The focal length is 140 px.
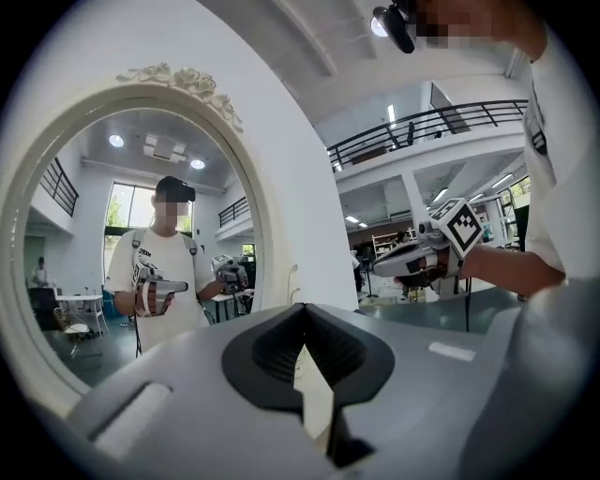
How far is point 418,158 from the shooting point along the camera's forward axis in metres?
1.974

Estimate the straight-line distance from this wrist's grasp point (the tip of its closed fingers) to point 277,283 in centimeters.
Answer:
19.8

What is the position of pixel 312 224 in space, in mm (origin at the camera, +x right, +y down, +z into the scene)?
(39, -50, 517)

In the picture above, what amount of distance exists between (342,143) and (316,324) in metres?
3.786

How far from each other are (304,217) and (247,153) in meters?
0.257

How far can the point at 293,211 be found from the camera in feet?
1.368

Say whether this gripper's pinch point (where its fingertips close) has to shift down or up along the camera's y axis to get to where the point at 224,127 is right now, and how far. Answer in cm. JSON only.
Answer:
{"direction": "up", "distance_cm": 30.4}

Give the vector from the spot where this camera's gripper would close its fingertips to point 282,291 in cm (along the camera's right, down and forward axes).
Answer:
(-5.1, 6.4, 19.2)

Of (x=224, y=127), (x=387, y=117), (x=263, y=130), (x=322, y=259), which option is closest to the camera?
(x=224, y=127)

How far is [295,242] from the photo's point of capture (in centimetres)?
39.2

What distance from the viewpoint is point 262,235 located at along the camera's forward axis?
12.59 inches

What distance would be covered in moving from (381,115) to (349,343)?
197.71 inches

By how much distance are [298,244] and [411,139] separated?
3637 millimetres

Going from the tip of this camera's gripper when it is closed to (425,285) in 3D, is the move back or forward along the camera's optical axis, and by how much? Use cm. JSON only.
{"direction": "forward", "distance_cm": 8.2}

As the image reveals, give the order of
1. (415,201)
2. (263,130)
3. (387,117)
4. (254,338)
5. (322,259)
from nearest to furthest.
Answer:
(254,338) → (263,130) → (322,259) → (415,201) → (387,117)

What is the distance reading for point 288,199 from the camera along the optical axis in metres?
0.402

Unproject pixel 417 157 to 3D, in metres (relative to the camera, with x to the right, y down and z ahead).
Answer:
(2.133, -1.483, 1.980)

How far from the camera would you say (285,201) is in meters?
0.385

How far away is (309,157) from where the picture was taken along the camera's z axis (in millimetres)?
656

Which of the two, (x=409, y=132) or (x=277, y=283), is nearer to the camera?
(x=277, y=283)

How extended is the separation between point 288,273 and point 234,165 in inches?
11.68

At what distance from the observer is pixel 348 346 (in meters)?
0.064

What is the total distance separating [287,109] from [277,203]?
601mm

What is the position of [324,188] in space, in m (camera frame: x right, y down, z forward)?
(0.126, -0.274, 0.759)

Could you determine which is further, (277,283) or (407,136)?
(407,136)

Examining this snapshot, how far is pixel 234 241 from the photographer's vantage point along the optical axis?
5.210m

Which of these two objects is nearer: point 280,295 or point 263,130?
point 280,295
